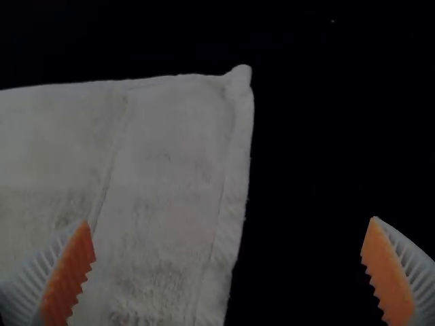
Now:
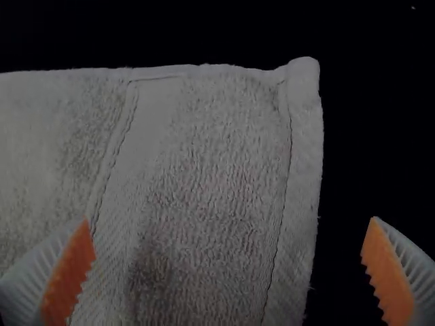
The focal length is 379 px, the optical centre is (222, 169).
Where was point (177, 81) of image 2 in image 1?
[160, 87]
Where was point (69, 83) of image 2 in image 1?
[85, 92]
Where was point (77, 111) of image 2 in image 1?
[93, 110]
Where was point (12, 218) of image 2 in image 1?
[47, 184]
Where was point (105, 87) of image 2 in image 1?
[111, 93]
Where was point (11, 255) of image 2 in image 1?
[46, 209]
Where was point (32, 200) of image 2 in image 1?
[63, 170]
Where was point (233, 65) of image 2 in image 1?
[198, 74]
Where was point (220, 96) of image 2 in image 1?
[188, 94]
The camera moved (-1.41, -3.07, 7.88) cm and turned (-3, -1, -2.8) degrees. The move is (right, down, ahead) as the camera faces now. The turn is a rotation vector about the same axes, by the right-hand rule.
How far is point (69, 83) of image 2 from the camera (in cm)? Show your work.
Same point in image 1: (85, 92)
Lens distortion: too large to triangulate
Depth ≈ 17.7 cm
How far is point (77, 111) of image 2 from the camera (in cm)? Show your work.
Same point in image 1: (93, 110)
Lens distortion: too large to triangulate
Depth ≈ 16.7 cm
